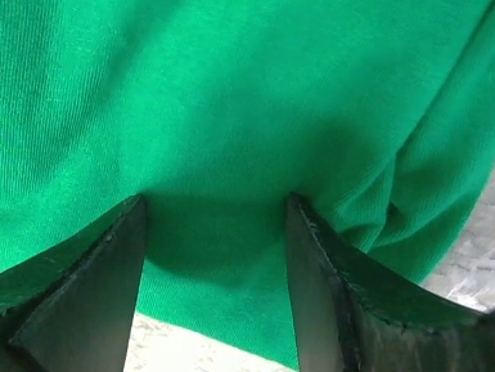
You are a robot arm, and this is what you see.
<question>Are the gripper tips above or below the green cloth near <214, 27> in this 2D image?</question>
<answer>The gripper tips appear below the green cloth near <214, 27> in the 2D image.</answer>
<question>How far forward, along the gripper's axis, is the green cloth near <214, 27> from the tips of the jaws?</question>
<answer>0.6 in or so.</answer>
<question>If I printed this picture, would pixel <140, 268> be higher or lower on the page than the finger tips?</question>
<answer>Pixel <140, 268> is lower in the picture.</answer>
